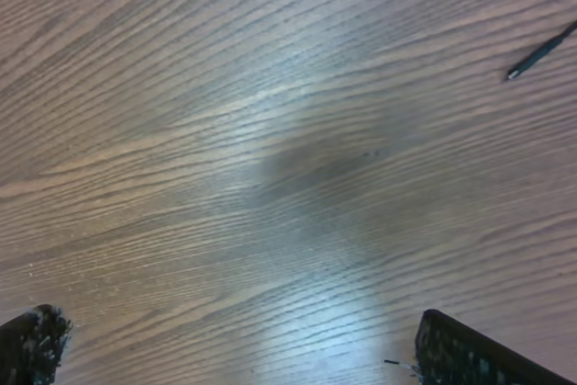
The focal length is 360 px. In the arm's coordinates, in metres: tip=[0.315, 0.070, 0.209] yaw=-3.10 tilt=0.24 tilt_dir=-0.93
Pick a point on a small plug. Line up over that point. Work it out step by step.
Small plug: at (538, 55)
Spot straight below the gripper: (281, 178)
Gap right in the image ≈ 0.180 m
Gap up in the image ≈ 0.095 m
Image right, in the arm's axes = (cos(yaw), sin(yaw)) = (cos(-3.10), sin(-3.10)) = (-0.999, -0.042)
Image up, in the arm's axes = (-sin(yaw), cos(yaw)) = (0.042, -0.999)
Move = gap right × image right + gap up × image up = 0.180 × (-0.999, -0.042) + 0.095 × (0.042, -0.999) = (-0.176, -0.102) m
New position = tip + move = (0.315, 0.070) + (-0.176, -0.102) = (0.139, -0.032) m
Length of the move = √((-0.176)² + (-0.102)²) = 0.203 m
Lined up already (within 0.02 m)? 0.203 ≥ 0.02, so no
